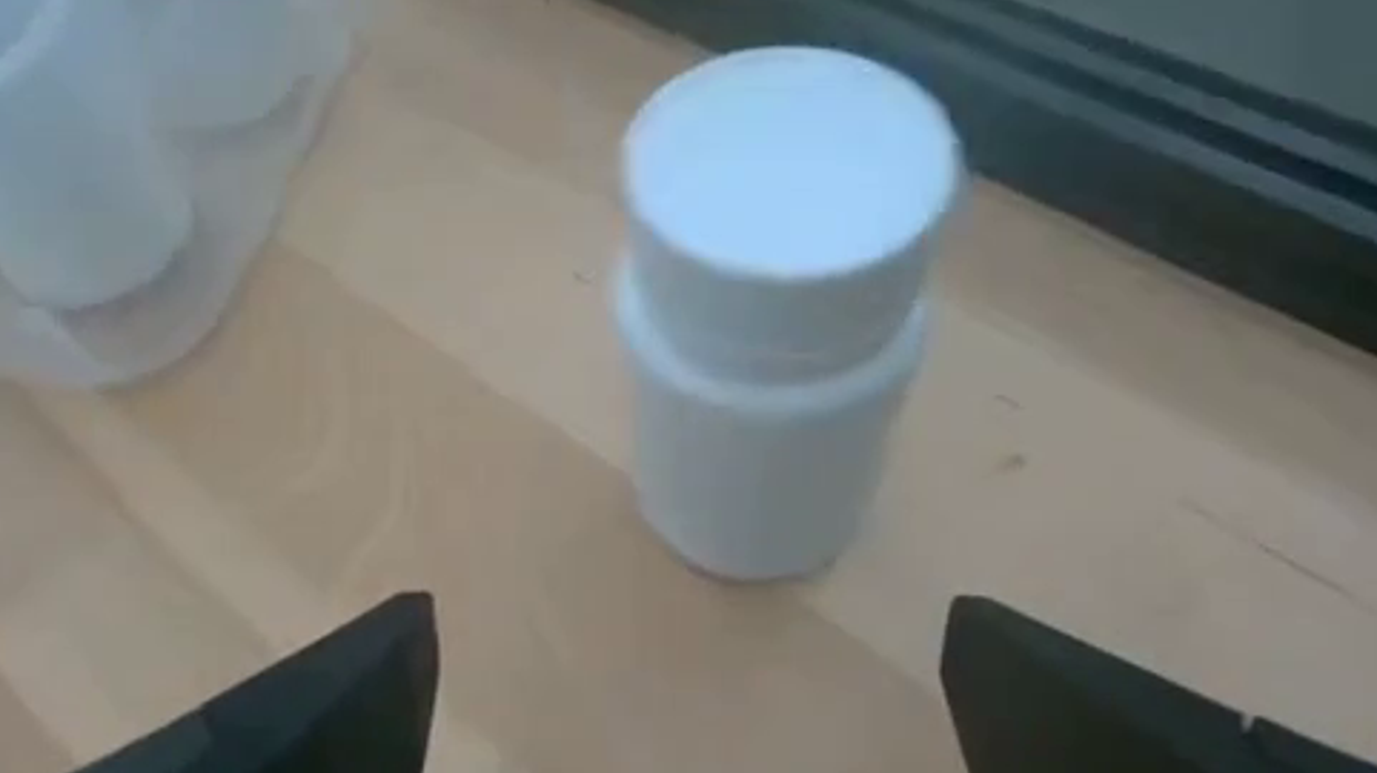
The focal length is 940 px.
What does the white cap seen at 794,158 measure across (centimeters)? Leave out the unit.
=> 3.4
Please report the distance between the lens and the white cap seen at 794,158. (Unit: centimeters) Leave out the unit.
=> 10.7
